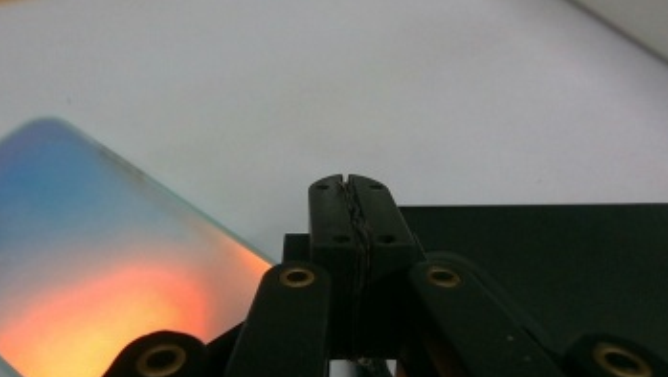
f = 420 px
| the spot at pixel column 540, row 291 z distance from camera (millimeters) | 154 |
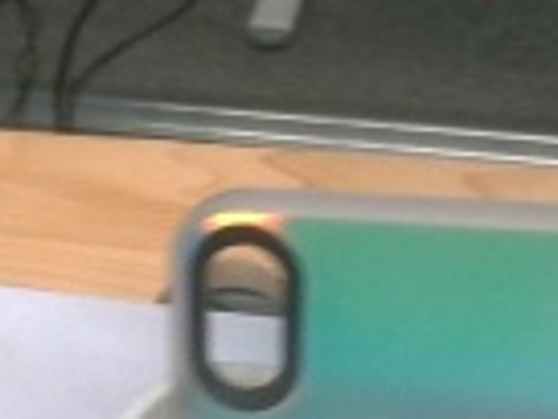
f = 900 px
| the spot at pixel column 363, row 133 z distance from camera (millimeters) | 1271 |
